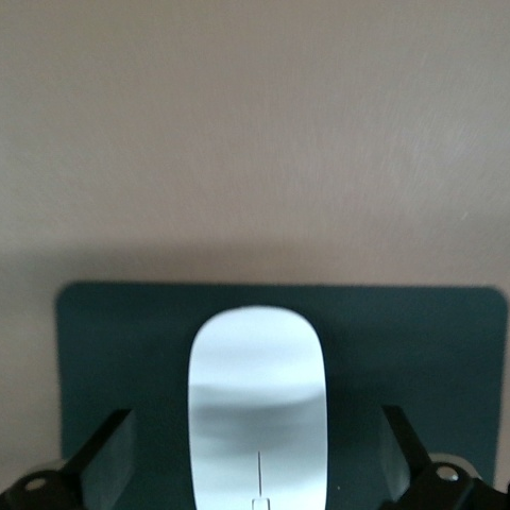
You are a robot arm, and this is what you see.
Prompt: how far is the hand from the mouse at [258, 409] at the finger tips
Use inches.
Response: 0.3 in.

